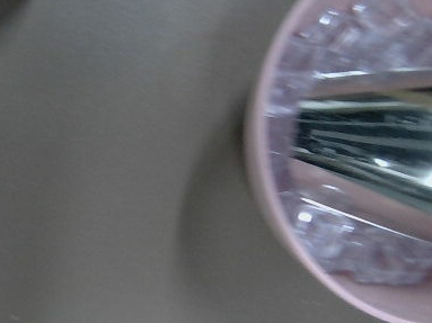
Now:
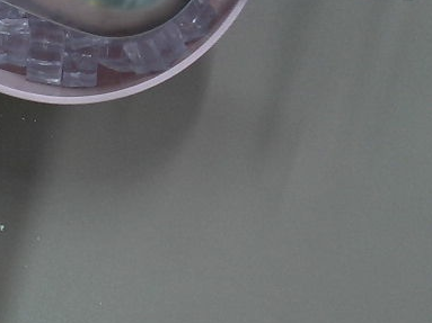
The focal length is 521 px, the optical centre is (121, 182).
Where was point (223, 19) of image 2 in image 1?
out of view
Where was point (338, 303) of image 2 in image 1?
out of view
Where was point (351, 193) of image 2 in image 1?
out of view
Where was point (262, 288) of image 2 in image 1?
out of view
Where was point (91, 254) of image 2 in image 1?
out of view
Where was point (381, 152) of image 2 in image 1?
out of view
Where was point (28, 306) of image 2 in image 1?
out of view
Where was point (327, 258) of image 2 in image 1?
out of view
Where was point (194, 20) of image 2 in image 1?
out of view
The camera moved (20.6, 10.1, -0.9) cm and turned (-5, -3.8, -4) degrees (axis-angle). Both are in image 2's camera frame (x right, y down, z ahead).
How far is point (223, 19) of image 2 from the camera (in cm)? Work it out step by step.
Match in image 1: out of view, so can't triangulate
Estimated depth ≈ 25.3 cm
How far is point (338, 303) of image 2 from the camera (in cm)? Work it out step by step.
Match in image 1: out of view, so can't triangulate
Estimated depth ≈ 35.1 cm
